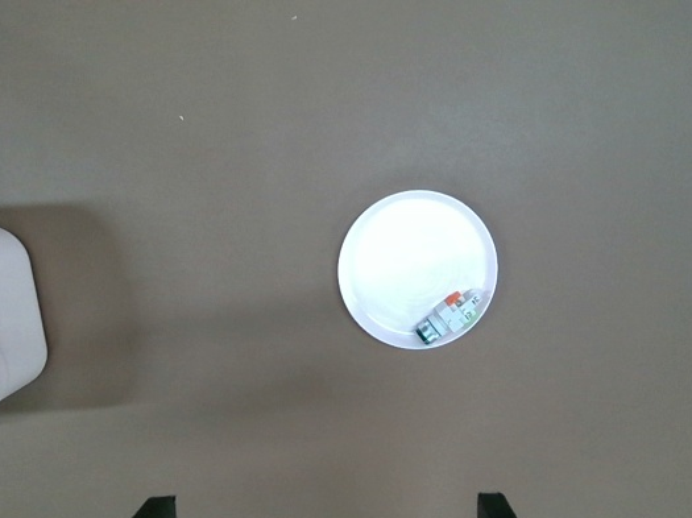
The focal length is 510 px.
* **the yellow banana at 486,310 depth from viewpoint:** not in this picture
